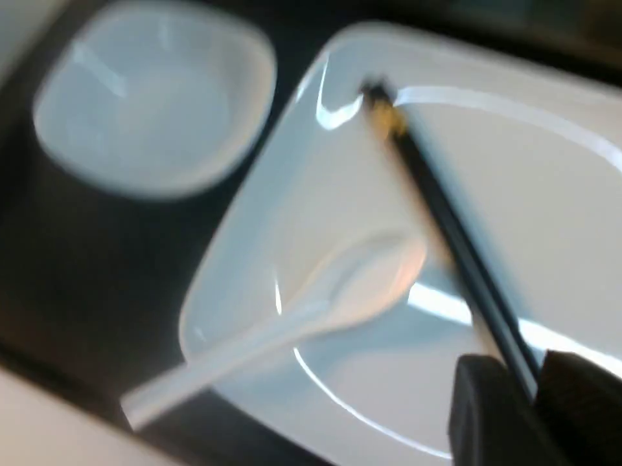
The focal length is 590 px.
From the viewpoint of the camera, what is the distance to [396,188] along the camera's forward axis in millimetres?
326

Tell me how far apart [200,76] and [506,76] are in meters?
0.175

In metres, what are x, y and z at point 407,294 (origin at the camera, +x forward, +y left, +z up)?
(0.311, -0.051, -0.033)

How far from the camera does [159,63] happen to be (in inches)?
13.86

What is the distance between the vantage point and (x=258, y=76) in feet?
1.114

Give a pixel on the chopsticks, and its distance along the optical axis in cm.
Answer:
(449, 221), 31.1 cm

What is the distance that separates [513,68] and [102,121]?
23.5 cm

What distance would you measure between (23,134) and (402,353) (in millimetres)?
251

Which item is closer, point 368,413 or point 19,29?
point 368,413

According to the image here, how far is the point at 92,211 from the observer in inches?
13.08

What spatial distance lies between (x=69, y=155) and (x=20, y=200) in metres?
0.038

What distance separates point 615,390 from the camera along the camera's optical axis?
97 mm

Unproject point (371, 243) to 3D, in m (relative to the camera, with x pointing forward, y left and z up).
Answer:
(0.316, -0.033, -0.005)

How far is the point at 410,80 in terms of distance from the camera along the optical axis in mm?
340

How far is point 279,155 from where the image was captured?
333 millimetres

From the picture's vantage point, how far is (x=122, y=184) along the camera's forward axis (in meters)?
0.331
